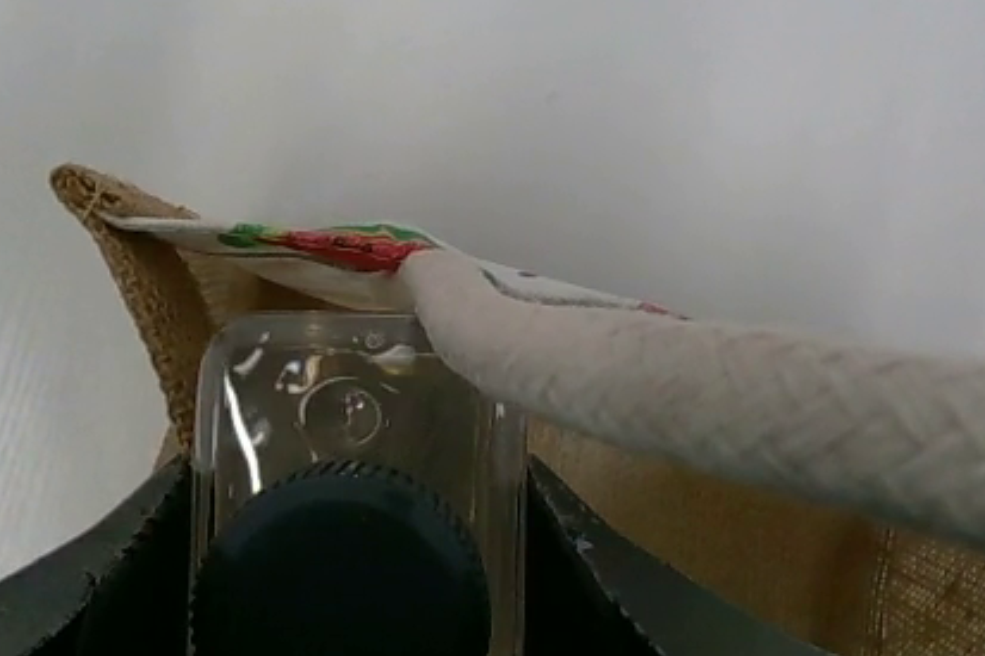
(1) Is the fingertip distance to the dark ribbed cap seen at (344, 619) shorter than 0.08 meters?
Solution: Yes
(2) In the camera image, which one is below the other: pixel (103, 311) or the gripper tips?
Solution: The gripper tips
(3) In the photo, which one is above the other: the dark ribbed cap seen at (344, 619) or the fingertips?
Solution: The fingertips
